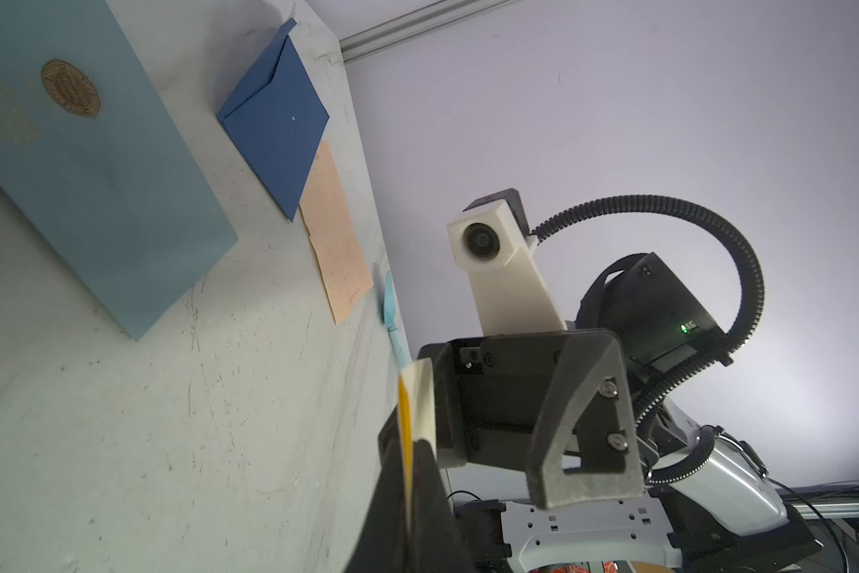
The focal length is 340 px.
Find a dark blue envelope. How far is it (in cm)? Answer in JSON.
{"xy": [271, 116], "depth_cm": 35.0}
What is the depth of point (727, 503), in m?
0.315
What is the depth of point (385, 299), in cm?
58.5
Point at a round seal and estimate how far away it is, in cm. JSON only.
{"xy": [71, 89], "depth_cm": 17.2}
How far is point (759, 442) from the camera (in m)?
0.671
